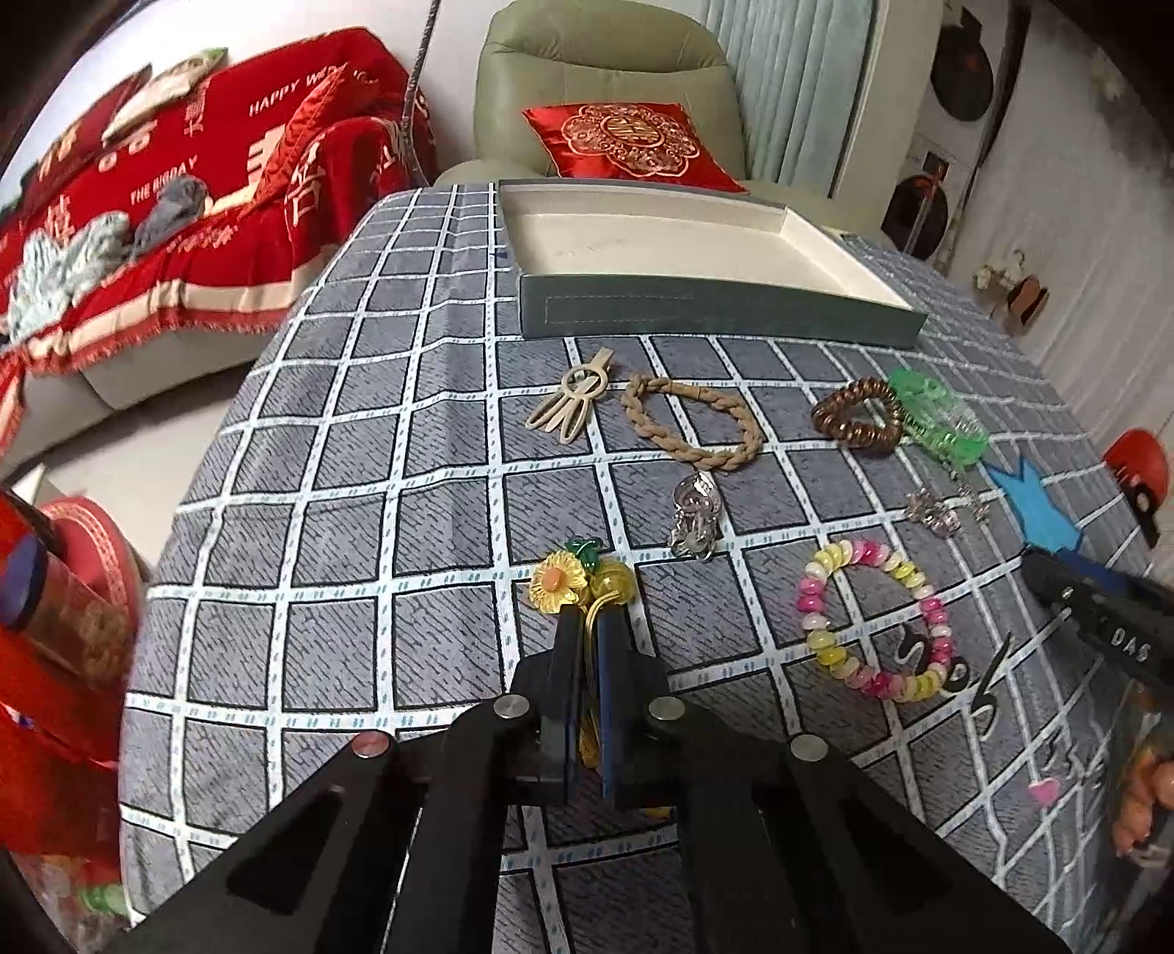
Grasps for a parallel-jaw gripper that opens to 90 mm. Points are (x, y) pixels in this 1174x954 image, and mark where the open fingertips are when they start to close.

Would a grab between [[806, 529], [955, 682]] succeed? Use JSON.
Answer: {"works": true}

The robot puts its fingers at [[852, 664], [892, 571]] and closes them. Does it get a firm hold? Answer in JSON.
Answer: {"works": false, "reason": "too_narrow"}

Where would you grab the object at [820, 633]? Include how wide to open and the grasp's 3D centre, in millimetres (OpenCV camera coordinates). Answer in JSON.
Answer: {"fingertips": [[838, 705], [897, 542]], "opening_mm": 79, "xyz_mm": [102, 40, 137]}

